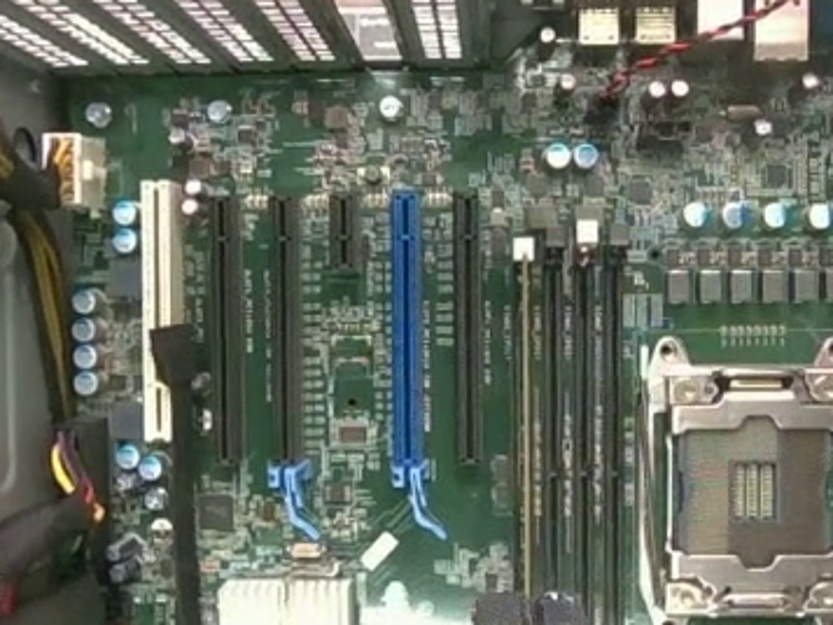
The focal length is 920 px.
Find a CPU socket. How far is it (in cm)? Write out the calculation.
Pixel: (754, 462)
Opposite edges: (754, 367), (754, 616)
Size in pixels = 616 - 367 = 249 px
Physical size ~ 8.5 cm
Depth = focal length * physical size / size in pixels = 920 * 8.5 / 249 = 31.4 cm
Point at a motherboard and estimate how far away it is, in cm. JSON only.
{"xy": [542, 334], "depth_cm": 31.3}
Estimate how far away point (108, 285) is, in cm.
31.5
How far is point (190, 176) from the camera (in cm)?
31.5
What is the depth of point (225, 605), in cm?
31.1
